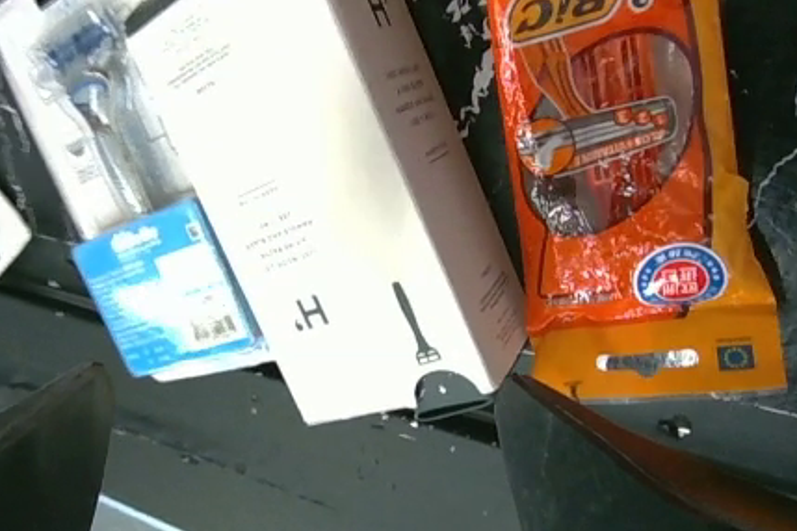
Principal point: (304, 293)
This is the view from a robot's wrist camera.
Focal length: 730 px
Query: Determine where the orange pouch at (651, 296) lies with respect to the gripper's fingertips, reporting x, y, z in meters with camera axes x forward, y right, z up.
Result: 0.070, 0.107, 0.019
